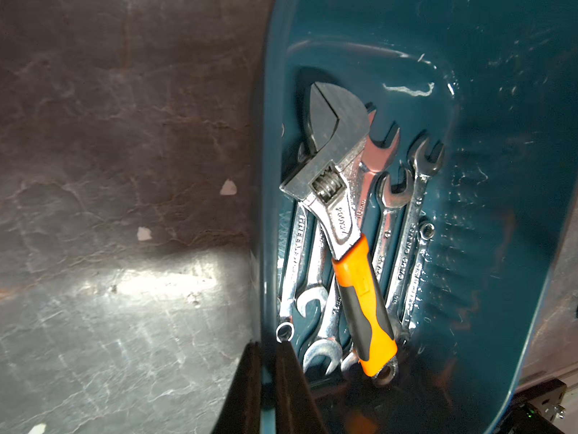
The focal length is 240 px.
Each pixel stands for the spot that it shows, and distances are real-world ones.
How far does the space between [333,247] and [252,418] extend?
0.101 metres

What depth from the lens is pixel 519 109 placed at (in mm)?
147

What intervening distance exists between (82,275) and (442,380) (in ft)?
0.808

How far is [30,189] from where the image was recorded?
0.096 meters

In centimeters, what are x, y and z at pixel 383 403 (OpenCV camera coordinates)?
(7.0, 13.1, 19.0)

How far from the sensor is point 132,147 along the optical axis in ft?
0.352

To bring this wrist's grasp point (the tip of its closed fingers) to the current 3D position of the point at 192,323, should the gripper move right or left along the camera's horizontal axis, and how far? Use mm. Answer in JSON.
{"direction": "left", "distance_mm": 50}

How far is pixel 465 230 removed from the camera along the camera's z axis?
0.178m

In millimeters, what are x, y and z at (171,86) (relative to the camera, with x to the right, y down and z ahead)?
(-55, -57, 108)

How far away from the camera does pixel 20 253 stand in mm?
99

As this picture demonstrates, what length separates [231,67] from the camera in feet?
0.383

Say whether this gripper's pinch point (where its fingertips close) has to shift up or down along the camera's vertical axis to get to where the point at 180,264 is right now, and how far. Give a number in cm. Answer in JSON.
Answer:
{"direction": "up", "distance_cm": 2.5}

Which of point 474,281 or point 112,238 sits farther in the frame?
point 474,281

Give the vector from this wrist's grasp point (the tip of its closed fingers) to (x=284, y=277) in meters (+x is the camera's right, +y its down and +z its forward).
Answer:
(0.005, -0.015, 0.057)

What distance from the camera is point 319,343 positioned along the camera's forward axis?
0.176 m

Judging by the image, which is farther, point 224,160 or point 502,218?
point 502,218

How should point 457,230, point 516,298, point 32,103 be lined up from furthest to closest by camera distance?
point 457,230
point 516,298
point 32,103

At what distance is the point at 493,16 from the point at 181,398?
0.259 meters

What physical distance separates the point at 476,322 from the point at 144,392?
0.219 m

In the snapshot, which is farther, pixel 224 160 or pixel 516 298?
pixel 516 298

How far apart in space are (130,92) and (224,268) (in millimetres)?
94

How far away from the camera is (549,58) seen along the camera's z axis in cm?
13.0

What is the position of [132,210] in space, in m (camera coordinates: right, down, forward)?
(-0.077, -0.003, 0.113)

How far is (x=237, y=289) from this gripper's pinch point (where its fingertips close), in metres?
0.057

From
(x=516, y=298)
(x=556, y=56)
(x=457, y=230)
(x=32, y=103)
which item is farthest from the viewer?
(x=457, y=230)

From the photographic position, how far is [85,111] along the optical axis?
97mm

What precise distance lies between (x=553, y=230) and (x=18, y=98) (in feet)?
0.852
